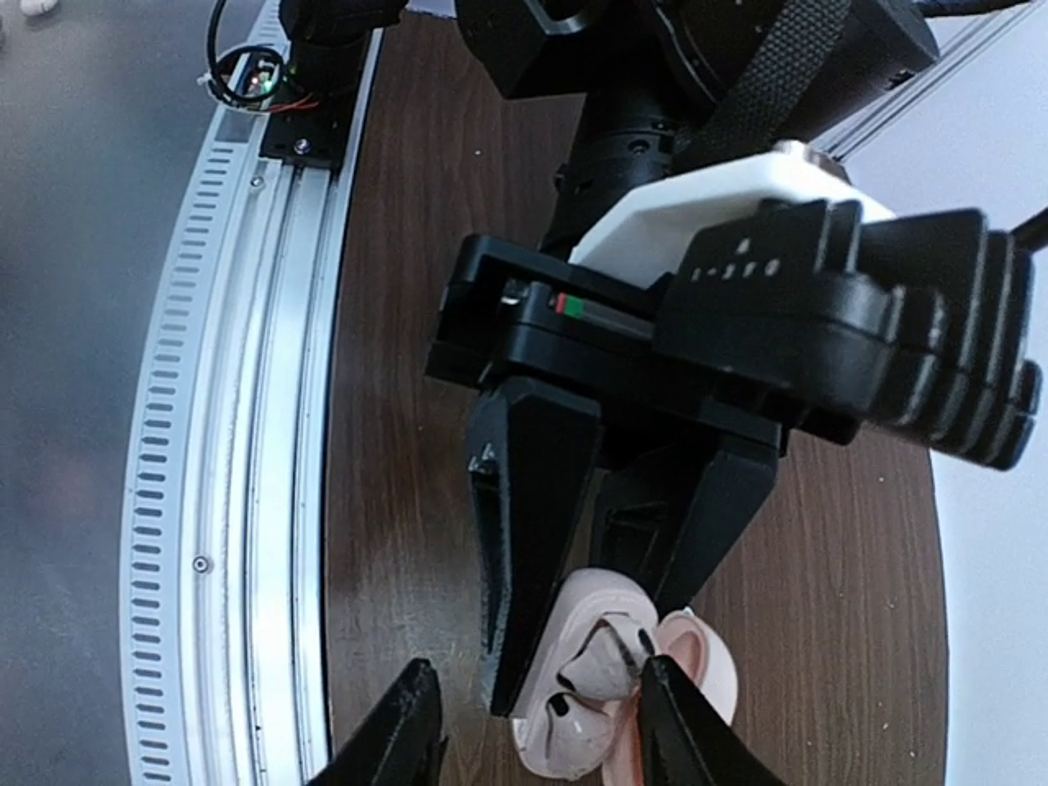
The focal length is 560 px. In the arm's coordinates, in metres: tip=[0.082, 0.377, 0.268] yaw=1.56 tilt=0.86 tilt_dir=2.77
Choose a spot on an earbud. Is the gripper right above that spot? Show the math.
Earbud: pixel (580, 737)
Spot straight below the gripper: (505, 674)
Error right in the image ≈ 0.010 m
Error up in the image ≈ -0.013 m
Image right, in the arm's axes = (cos(yaw), sin(yaw)) = (cos(1.56), sin(1.56)) = (0.011, 1.000)
Image up, in the arm's axes = (-sin(yaw), cos(yaw)) = (-1.000, 0.011)
Move = error right · image right + error up · image up = 0.010 · (0.011, 1.000) + (-0.013) · (-1.000, 0.011) = (0.013, 0.010) m
New position = tip + move = (0.082, 0.377) + (0.013, 0.010) = (0.095, 0.387) m
Distance to move = √(0.013² + 0.010²) = 0.016 m
Lined up (within 0.02 m)? 0.016 < 0.02, so yes
